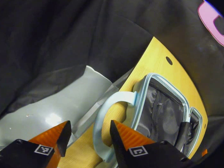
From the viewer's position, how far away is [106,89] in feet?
3.334

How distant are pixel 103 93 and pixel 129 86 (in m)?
0.720

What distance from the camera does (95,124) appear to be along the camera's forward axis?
0.143 metres

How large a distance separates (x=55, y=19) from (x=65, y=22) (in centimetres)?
6.6

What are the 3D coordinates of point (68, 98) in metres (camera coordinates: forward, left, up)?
(0.827, 0.381, -0.155)

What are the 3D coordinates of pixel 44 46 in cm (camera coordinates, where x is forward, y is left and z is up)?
(39.5, 33.2, 21.6)

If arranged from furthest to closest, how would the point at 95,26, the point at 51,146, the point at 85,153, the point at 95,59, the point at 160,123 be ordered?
the point at 95,59, the point at 95,26, the point at 160,123, the point at 85,153, the point at 51,146

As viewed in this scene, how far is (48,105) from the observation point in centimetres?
72.0

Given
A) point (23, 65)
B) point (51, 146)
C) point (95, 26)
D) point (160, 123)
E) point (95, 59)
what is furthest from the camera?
point (95, 59)

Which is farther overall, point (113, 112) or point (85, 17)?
point (85, 17)

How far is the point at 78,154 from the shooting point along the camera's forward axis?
13.7 cm

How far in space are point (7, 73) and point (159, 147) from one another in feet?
1.934

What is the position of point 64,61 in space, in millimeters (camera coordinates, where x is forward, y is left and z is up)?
(619, 318, 172)

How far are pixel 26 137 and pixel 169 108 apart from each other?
968mm

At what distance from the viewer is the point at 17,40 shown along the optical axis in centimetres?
22.8

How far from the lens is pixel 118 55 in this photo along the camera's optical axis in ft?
2.559

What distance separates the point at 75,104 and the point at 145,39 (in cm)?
81.1

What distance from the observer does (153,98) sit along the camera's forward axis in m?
0.239

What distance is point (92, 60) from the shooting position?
0.924 metres

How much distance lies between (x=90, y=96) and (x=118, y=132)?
84.6 centimetres

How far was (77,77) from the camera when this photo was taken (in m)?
0.897

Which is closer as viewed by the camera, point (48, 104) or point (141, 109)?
point (141, 109)

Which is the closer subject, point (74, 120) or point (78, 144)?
point (78, 144)
